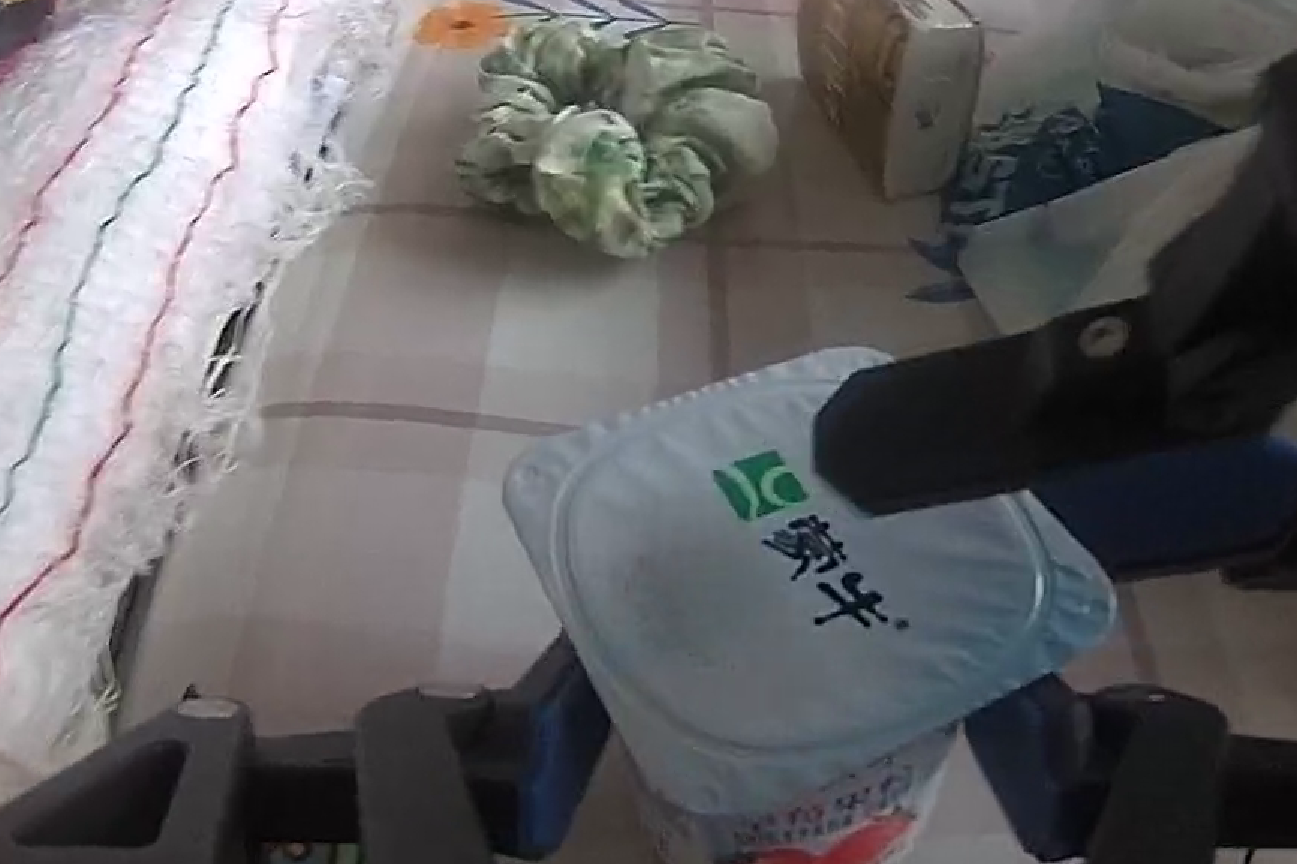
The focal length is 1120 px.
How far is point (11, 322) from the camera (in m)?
0.141
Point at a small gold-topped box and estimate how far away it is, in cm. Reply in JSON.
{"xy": [888, 63], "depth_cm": 28.7}
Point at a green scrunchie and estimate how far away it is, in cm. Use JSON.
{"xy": [614, 145], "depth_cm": 25.5}
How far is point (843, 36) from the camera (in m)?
0.310
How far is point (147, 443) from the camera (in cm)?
14.8
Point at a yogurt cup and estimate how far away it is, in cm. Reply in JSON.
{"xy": [799, 647], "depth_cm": 11.7}
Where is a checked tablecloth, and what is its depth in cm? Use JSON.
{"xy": [629, 318], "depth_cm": 25.7}
